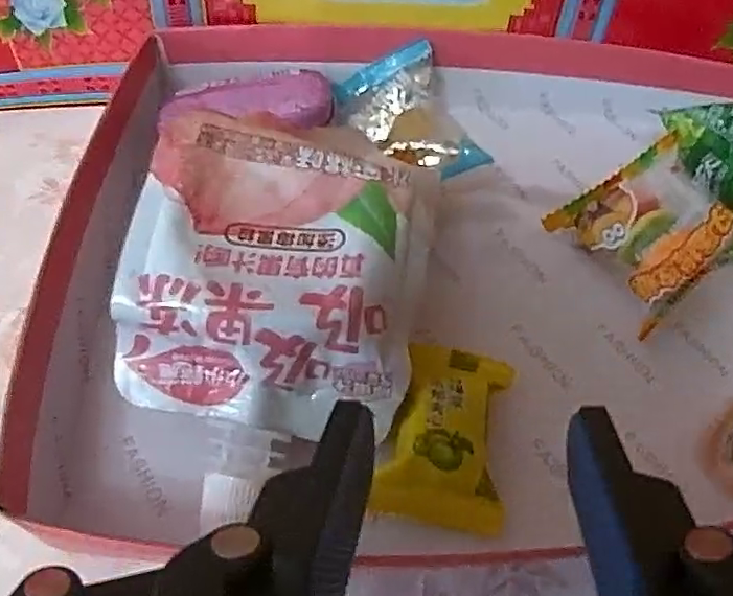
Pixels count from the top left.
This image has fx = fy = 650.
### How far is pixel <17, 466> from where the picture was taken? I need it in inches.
4.9 inches or so.

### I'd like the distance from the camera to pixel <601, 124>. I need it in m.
Maybe 0.232 meters.

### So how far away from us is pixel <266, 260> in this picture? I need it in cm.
14.2 centimeters from the camera.

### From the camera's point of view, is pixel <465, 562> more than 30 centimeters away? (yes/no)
no

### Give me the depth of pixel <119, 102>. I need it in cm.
I'd say 19.0 centimeters.

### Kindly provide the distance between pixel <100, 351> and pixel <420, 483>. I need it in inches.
Roughly 3.8 inches.

